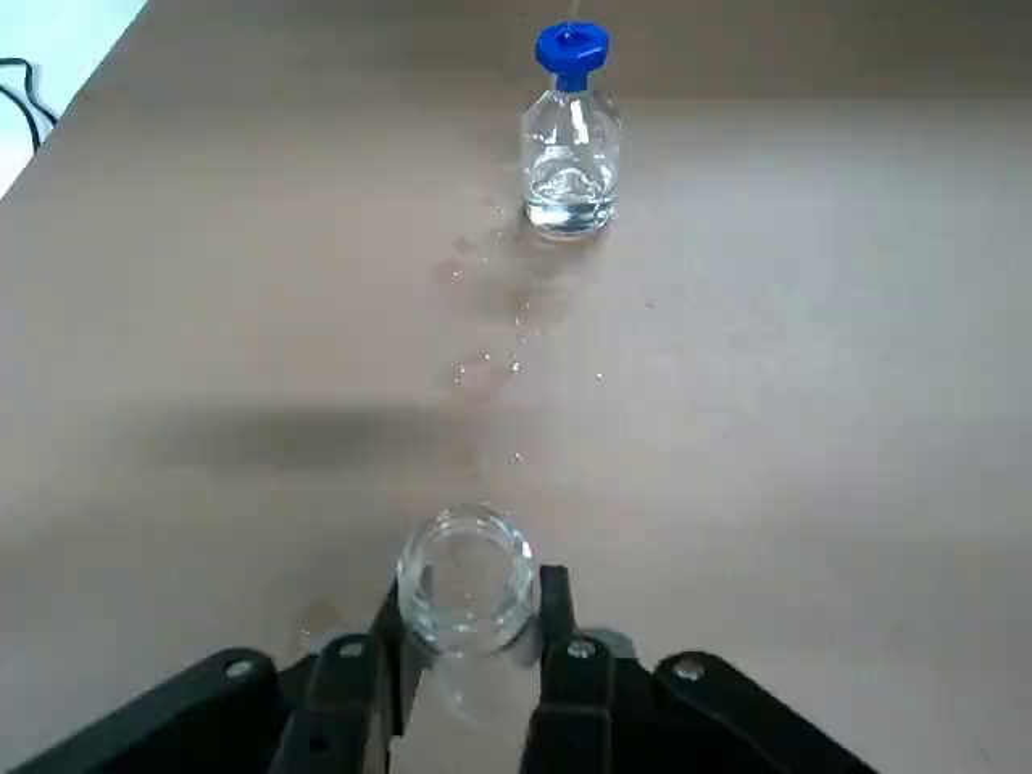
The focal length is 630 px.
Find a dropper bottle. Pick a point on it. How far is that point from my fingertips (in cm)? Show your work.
Where the fingertips would meet: pixel (485, 599), depth ≈ 15.6 cm
Dropper bottle: pixel (570, 168), depth ≈ 35.1 cm
Forward = object depth - fingertip depth = 35.1 - 15.6 = 19.5 cm
Right of the fingertips ≈ 3.7 cm
Down from the fingertips ≈ -17.9 cm
Straight-line distance = √(forward² + right² + down²) = √(19.5² + 3.7² + (-17.9)²) = 26.7 cm
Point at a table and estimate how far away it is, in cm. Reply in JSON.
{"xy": [839, 355], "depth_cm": 32.6}
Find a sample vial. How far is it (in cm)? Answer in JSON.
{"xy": [465, 557], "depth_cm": 14.2}
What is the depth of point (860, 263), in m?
0.361
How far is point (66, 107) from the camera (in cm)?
50.6
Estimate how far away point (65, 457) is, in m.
0.317
